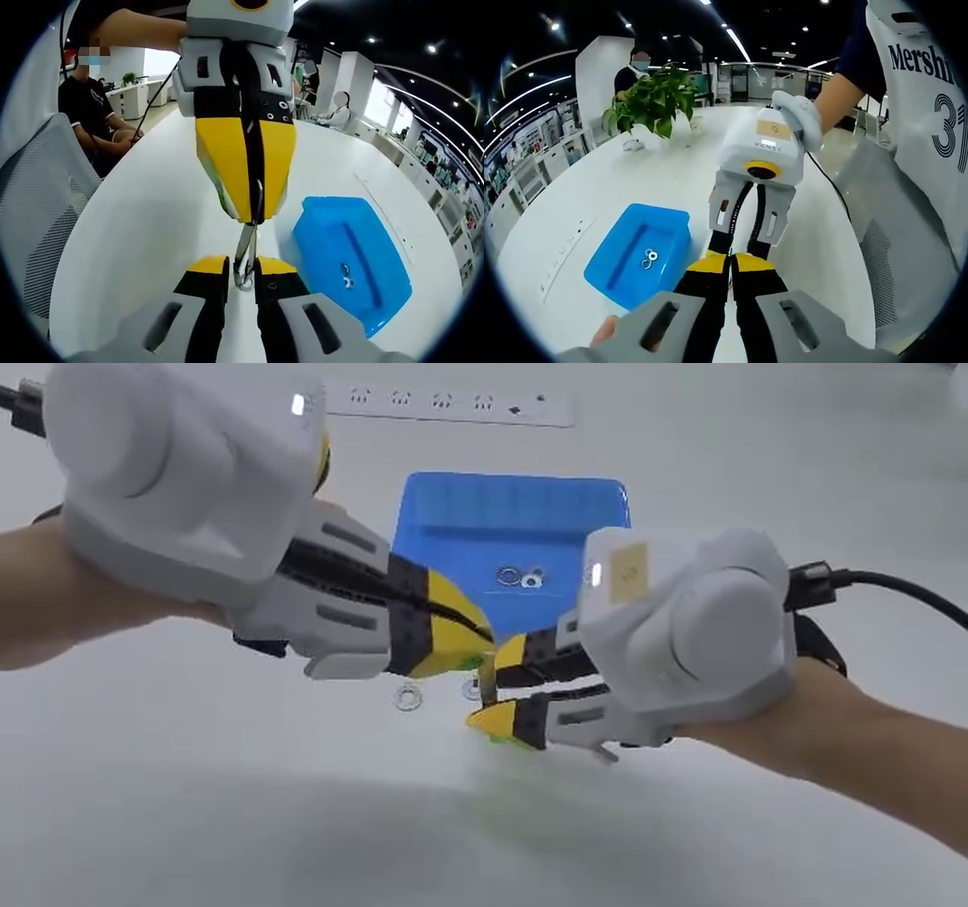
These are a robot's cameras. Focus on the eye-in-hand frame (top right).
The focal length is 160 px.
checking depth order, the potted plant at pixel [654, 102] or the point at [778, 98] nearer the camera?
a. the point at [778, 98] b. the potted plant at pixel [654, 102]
a
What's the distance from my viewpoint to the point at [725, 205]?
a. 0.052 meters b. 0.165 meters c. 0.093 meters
b
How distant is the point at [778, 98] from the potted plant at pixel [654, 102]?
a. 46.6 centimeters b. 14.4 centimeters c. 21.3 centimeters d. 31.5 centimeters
a
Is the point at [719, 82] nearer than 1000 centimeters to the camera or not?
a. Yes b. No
a
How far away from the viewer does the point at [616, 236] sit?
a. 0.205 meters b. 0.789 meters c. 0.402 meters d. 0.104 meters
a
